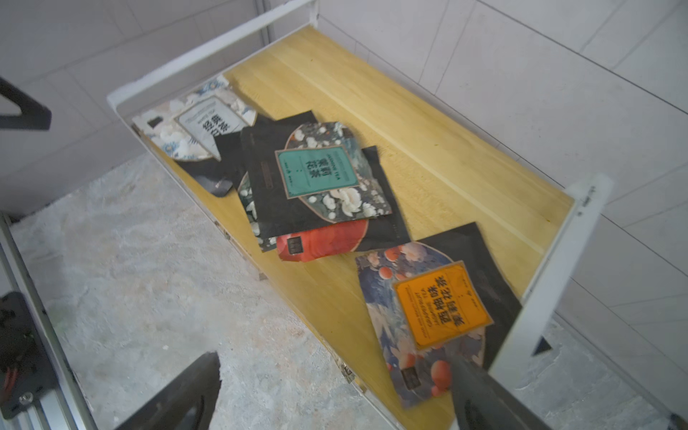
Q: Work out how far pixel 313,189 is from the camera's viewpoint. I need it in centimeters.
A: 15.5 cm, roughly.
Q: What's the z-distance of pixel 134,410 from the camera? I need it in centimeters.
A: Somewhere near 39.6 cm.
Q: In terms of distance from the camera, does pixel 128,408 exceed pixel 576,30?
A: Yes
Q: Camera-to-pixel 325,196 range? I need it in centimeters.
A: It's about 15.4 cm away.
Q: Need depth of pixel 547,171 from the camera. I need it in centimeters.
A: About 36.5 cm from the camera.
